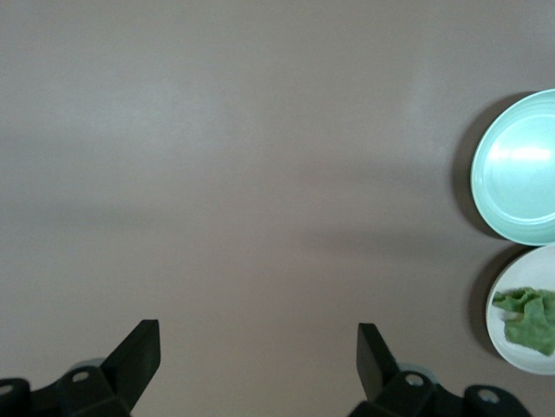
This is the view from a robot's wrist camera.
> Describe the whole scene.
A mostly bare, greyish-beige surface fills the view. At the right edge, partly cut off, are a pale turquoise plate or shallow bowl and, below it, a white dish holding a piece of green, leafy lettuce. Two black gripper fingers reach in from the bottom of the picture.
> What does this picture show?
It shows a plain greyish surface seen from above a gripper's two black fingers, with a turquoise dish and a white dish holding a green lettuce leaf at the right edge.
> What distance is the lettuce at (529,318) from the camera at?
0.468 meters.
> What's the distance from my viewpoint to the surface at (120,231)?
0.468 meters.
> how far away is the surface at (436,365) from the camera in this shot
0.508 meters.
> For this image, determine the depth of the surface at (281,325).
0.495 meters.
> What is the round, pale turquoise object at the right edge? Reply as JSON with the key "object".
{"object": "plate or shallow bowl"}
